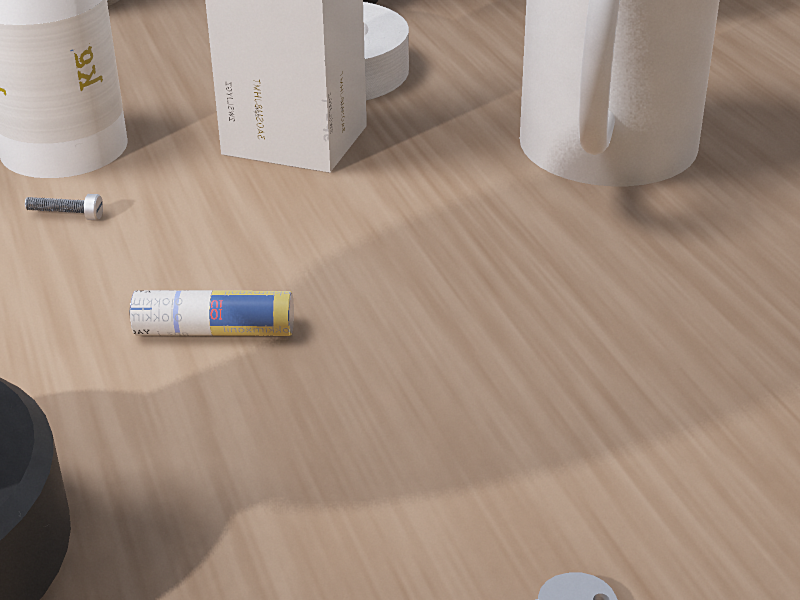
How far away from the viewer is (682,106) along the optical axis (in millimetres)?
473

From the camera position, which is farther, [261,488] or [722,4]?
[722,4]

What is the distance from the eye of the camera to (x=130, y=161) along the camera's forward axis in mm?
504

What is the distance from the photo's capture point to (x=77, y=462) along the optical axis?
1.190ft

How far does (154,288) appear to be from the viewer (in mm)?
432

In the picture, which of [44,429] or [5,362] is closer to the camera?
[44,429]

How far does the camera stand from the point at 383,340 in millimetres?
408

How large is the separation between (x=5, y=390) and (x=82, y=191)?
165 mm

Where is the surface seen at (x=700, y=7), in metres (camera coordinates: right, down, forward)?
(0.106, -0.103, 0.452)

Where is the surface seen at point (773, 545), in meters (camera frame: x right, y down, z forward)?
(0.097, 0.064, 0.334)

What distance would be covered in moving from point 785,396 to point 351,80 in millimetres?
209

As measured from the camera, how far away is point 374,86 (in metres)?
0.54

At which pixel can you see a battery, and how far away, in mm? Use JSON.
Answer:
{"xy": [212, 313], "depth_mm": 401}

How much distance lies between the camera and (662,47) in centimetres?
45.3

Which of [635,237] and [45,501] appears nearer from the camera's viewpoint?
[45,501]

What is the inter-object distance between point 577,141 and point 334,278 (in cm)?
11.0

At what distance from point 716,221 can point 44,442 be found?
25.6 cm

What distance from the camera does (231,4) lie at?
1.530 ft
